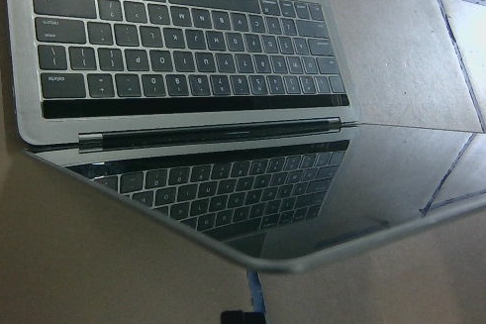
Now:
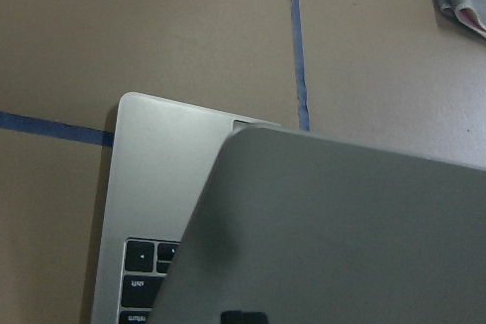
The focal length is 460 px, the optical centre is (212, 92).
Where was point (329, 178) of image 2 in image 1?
out of view
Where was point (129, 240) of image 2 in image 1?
out of view
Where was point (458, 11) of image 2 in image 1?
out of view
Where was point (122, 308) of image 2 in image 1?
[35, 15]
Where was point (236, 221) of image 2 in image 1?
out of view
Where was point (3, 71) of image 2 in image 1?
out of view
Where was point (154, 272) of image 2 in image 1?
out of view
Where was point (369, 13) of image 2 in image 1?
out of view
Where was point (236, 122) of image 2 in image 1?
out of view
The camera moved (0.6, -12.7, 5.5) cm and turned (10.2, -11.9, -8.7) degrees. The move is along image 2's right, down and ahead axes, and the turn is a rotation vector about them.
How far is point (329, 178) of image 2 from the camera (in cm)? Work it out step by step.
In image 1: out of view, so can't triangulate
Depth ~ 16.2 cm
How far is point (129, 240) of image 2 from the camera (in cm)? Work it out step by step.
In image 1: out of view, so can't triangulate
Depth ~ 27.3 cm
